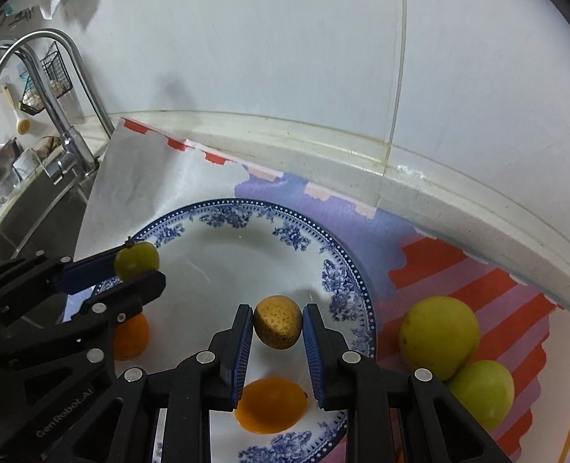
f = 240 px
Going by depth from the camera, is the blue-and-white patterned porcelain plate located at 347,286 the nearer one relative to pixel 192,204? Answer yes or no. Yes
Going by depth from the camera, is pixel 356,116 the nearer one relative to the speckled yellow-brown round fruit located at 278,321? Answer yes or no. No
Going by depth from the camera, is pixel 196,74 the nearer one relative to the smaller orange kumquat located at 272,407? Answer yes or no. No
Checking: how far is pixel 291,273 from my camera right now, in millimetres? 166
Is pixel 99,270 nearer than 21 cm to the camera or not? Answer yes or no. Yes
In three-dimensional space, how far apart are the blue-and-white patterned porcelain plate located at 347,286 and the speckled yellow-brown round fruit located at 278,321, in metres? 0.061
